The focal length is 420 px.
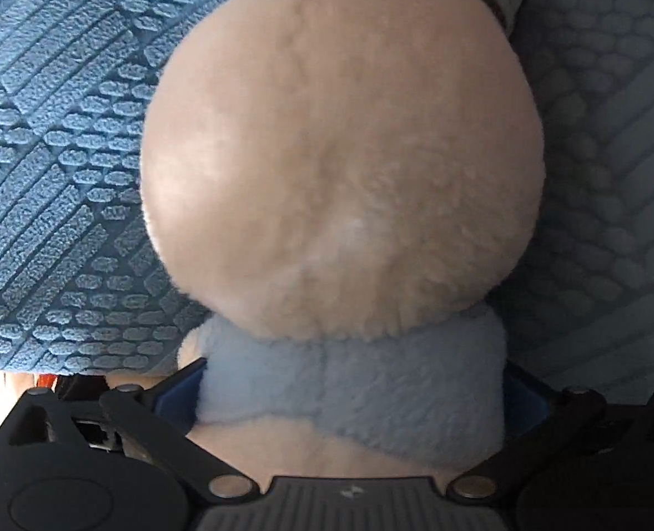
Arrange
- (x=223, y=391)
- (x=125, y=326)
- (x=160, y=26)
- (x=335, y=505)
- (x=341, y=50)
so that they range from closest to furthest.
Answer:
(x=335, y=505) → (x=341, y=50) → (x=223, y=391) → (x=160, y=26) → (x=125, y=326)

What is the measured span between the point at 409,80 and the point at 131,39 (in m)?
0.14

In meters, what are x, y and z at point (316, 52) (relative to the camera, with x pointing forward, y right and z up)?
(0.082, -0.003, 0.045)

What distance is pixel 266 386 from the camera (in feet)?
0.32

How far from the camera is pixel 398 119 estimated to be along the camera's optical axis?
8.2 cm

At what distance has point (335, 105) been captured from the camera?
8.1 centimetres

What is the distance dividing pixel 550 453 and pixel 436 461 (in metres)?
0.03

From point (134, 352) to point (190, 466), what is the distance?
15.4cm

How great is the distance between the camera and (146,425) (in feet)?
0.26

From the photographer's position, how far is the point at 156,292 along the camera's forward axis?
197mm

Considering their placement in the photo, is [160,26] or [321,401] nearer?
[321,401]

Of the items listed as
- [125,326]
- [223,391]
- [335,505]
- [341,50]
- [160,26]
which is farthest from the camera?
[125,326]

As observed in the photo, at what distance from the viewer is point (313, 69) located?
82 mm

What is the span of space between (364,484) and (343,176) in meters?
0.06

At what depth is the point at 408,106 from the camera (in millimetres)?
82

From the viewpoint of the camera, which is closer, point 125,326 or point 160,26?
point 160,26

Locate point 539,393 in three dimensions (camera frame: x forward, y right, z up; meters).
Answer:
(0.092, 0.053, -0.032)

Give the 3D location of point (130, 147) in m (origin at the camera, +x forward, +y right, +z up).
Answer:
(0.169, -0.089, 0.053)

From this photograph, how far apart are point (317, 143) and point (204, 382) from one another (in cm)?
6.9

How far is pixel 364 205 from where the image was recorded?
3.31 inches

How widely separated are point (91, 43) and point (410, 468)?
0.19 m

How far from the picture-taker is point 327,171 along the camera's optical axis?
8.3 centimetres

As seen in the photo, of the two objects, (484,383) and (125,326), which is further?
(125,326)
